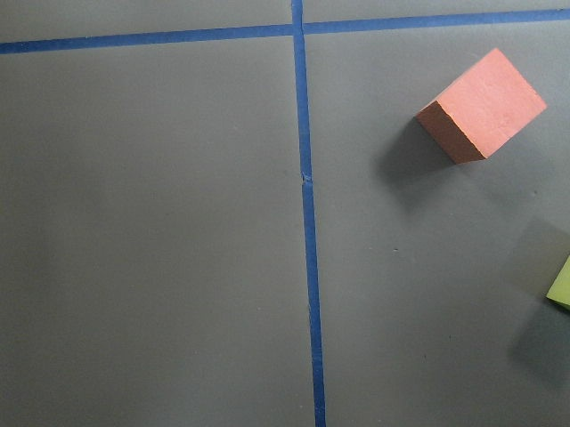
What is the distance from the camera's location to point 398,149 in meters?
0.371

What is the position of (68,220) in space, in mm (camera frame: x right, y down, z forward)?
(-196, 4, 373)

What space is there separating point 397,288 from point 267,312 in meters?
0.120

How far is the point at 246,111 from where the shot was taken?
369mm

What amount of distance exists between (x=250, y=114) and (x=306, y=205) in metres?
0.095

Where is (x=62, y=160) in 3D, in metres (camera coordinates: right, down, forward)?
(-0.199, -0.050, 0.371)

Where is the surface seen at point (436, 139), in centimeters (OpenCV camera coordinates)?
(13.2, -6.7, 36.3)

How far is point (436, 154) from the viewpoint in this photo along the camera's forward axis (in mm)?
372

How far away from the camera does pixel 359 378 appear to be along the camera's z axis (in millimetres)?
380

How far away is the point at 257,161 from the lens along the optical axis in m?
0.371

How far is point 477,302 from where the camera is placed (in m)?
0.377

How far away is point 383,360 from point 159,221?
23.9 centimetres

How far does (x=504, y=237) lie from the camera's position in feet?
1.231

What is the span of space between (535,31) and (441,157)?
0.140 meters

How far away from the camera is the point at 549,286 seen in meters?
0.377

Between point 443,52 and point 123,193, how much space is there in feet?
1.024

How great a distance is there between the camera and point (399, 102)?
1.213 feet

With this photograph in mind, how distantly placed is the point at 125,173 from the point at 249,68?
14.6 cm
